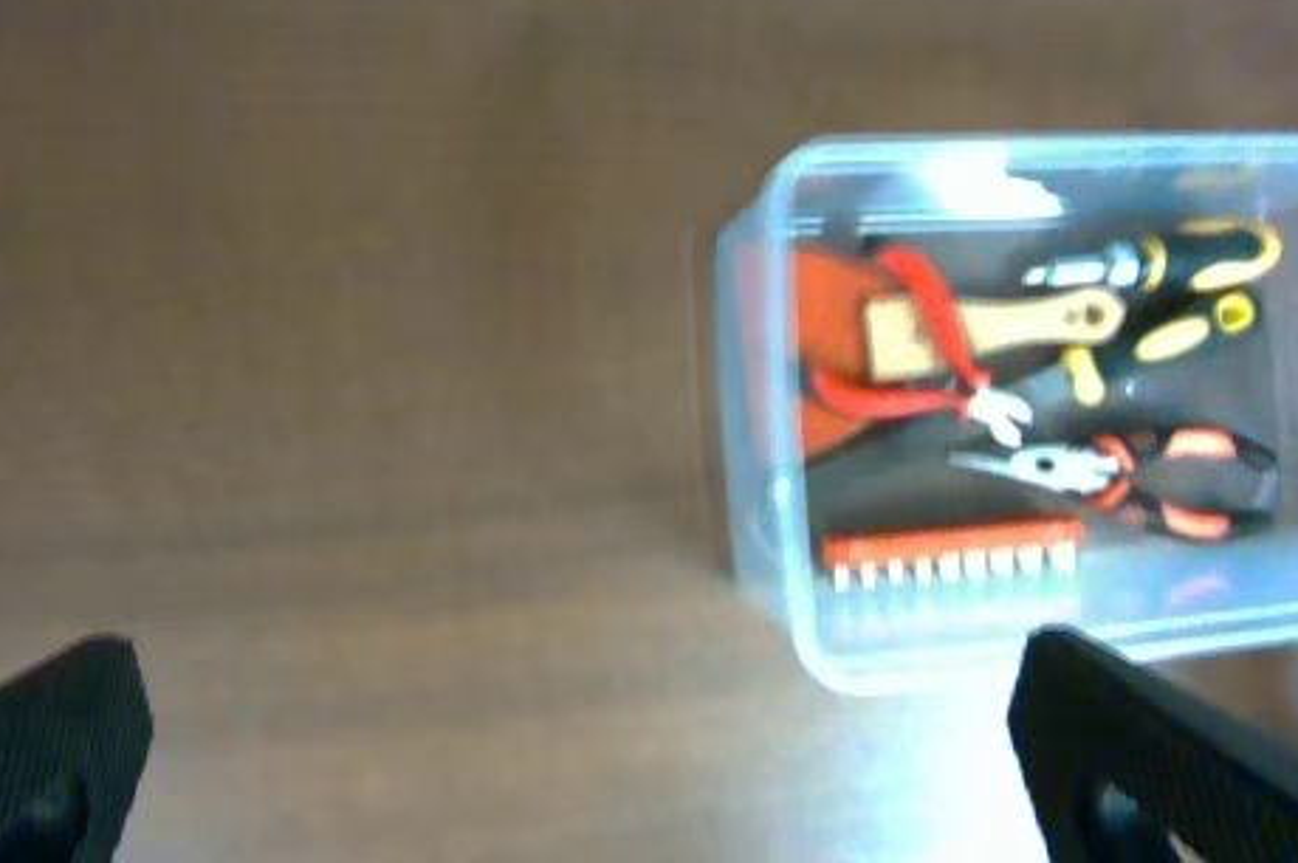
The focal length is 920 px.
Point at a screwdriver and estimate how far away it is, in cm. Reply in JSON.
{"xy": [1214, 255], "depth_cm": 41.6}
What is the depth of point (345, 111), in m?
0.383
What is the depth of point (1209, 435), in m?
0.423
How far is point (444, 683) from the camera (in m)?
0.377
